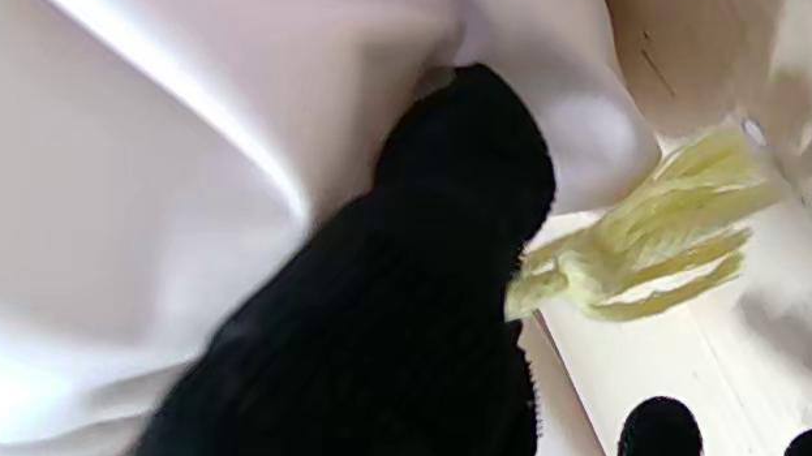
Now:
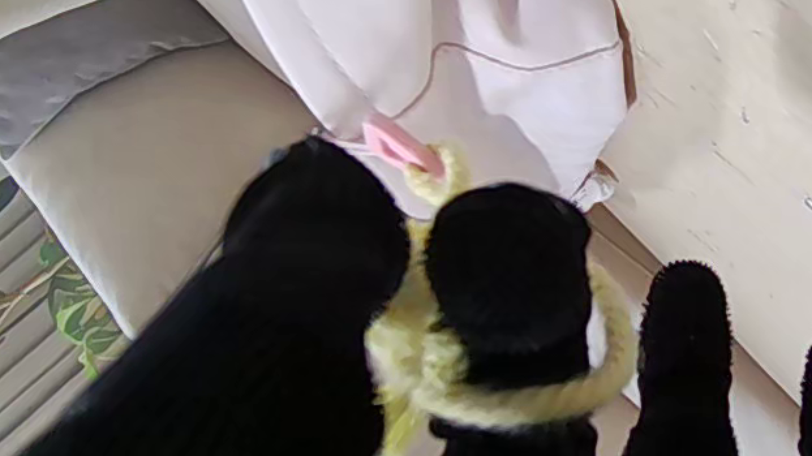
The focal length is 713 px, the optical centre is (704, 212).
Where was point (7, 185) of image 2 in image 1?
out of view
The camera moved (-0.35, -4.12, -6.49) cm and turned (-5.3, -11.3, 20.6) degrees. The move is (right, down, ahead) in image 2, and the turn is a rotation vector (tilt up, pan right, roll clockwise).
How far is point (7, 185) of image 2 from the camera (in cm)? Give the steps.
In image 1: out of view, so can't triangulate
Depth ≈ 57.4 cm
